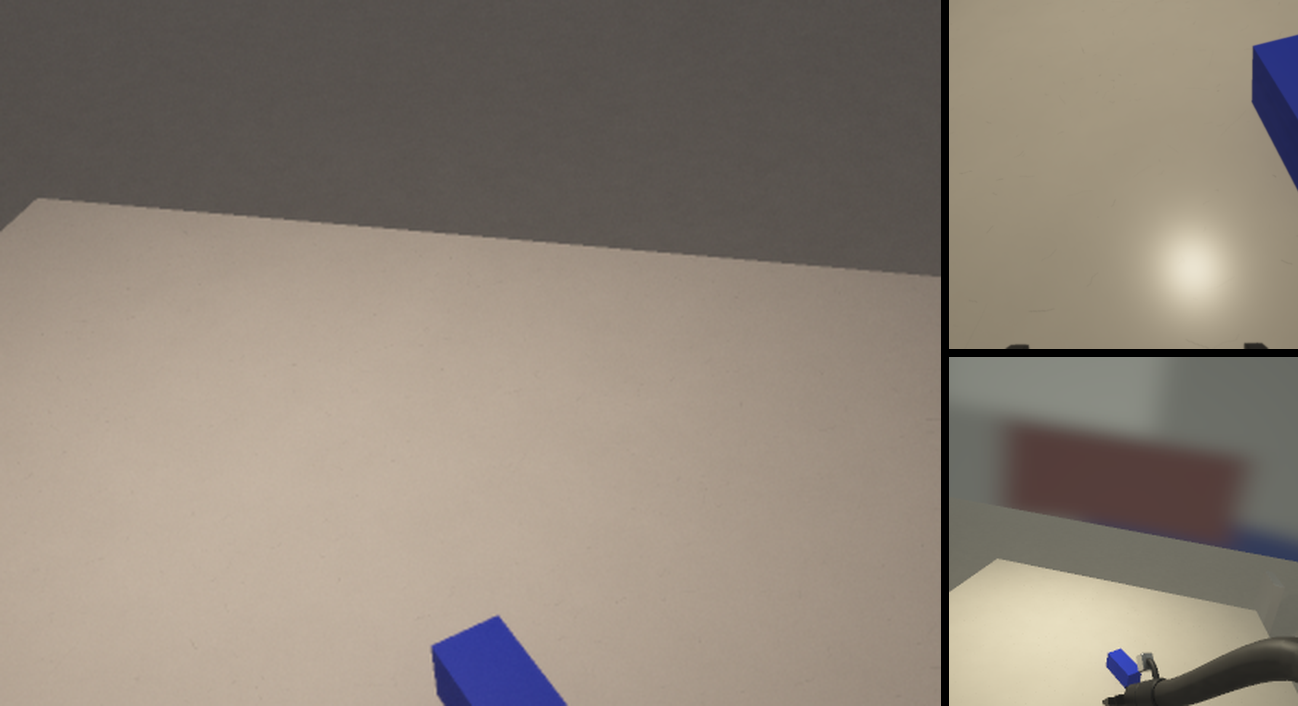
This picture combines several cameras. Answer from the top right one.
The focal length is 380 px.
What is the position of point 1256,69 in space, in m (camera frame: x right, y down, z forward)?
(0.084, -0.067, 0.232)

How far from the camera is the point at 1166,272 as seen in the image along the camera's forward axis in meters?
0.198

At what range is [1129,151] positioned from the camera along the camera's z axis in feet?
0.855

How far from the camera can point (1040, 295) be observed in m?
0.209

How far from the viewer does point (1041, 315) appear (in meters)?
0.202

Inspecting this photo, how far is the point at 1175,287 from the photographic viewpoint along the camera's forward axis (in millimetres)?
192

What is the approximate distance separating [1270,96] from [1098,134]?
123mm

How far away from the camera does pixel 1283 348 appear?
0.161 m

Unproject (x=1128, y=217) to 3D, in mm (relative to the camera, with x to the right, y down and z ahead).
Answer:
(3, 26, 226)

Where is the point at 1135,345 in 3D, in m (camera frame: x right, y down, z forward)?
(0.006, 0.081, 0.179)

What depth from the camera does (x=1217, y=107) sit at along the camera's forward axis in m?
0.267

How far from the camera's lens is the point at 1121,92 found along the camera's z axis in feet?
0.996

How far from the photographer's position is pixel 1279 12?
32.3 centimetres
